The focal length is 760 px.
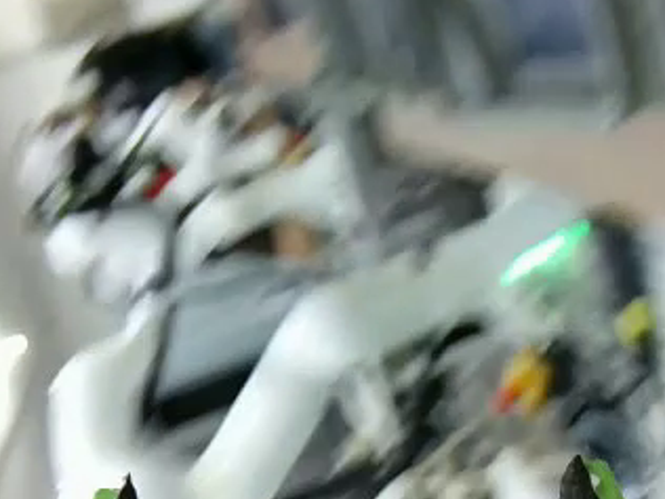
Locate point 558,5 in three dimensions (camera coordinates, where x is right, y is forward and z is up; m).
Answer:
(0.183, 0.586, 0.199)

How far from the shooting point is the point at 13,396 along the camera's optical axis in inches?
164.63

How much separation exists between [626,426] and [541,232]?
0.995ft

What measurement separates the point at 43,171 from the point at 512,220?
647mm

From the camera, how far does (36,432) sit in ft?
14.25

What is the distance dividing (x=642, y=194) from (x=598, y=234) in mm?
310

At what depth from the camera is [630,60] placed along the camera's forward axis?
0.44 meters

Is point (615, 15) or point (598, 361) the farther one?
point (598, 361)

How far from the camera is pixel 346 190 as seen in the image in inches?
84.95

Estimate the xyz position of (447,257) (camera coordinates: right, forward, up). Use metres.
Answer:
(0.155, 1.035, -0.011)

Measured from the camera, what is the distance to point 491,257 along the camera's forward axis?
1035mm

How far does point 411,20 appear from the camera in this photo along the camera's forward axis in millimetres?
761

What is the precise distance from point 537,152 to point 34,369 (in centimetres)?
466.1

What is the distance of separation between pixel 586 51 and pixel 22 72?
5428mm

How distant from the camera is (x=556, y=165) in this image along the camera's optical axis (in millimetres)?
704

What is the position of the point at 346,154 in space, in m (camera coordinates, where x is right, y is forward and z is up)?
(0.037, 2.075, 0.257)

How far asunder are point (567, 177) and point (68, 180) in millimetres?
622

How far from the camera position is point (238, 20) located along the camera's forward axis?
2.69 metres

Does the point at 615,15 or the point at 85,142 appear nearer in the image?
the point at 615,15

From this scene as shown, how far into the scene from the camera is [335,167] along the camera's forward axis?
7.216 feet
